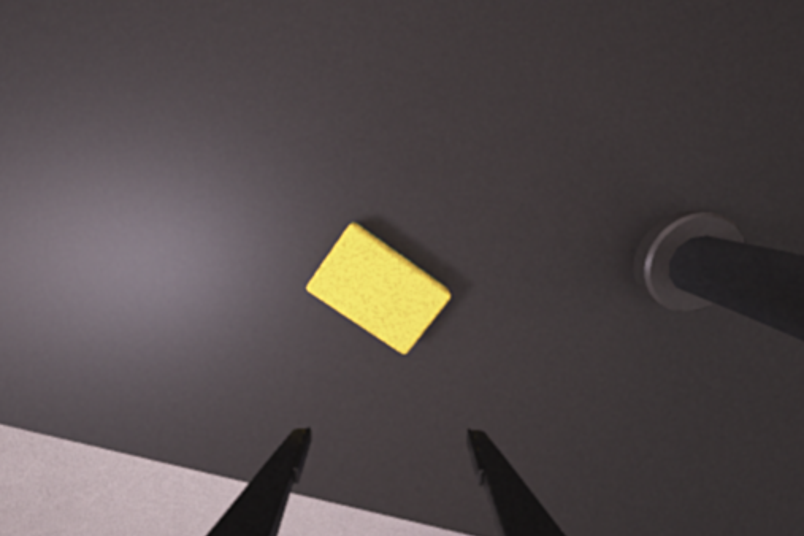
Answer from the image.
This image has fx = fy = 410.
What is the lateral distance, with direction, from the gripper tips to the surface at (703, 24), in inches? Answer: Roughly 9.8 inches right for the surface at (703, 24).
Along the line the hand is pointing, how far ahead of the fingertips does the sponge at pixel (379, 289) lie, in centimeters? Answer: The sponge at pixel (379, 289): 18.7 centimeters.
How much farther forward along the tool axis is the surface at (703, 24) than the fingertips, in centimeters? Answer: That'd be 21.7 centimeters.
